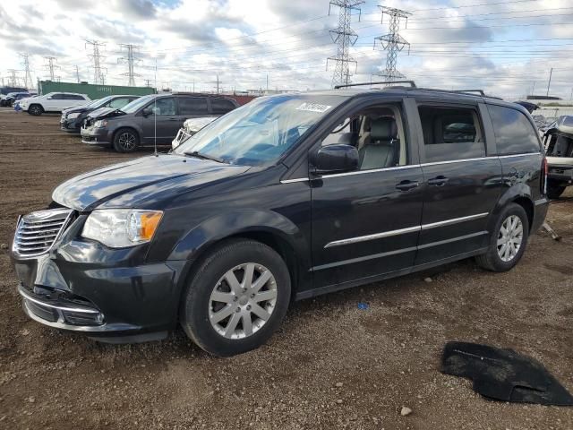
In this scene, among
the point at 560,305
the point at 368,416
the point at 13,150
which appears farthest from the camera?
the point at 13,150

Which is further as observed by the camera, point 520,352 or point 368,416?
point 520,352

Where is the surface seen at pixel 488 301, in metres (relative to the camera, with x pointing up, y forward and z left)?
(-0.78, 4.32, -1.83)

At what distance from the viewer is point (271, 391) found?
284cm

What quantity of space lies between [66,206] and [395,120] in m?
2.61

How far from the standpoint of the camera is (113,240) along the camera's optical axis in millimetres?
2750

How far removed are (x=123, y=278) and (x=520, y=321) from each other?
10.3ft

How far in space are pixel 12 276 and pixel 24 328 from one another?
1029 mm

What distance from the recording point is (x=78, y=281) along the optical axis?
2736mm

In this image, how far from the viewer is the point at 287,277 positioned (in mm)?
3270

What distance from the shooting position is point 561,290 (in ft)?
15.3

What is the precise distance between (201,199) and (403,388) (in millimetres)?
1693

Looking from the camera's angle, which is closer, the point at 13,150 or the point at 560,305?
the point at 560,305

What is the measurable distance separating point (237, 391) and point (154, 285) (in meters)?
0.79

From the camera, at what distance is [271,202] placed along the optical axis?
10.3 feet

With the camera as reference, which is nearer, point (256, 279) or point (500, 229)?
point (256, 279)

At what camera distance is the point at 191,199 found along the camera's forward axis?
2.90 metres

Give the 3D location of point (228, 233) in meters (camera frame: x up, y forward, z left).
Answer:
(-0.11, 2.94, 0.36)

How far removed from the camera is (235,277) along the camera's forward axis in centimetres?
305

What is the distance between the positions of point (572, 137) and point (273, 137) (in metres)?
7.98

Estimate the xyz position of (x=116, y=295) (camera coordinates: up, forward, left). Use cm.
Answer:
(-46, 271, 96)

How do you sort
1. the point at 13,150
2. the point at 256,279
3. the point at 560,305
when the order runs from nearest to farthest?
the point at 256,279 < the point at 560,305 < the point at 13,150

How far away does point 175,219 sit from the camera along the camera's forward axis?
111 inches
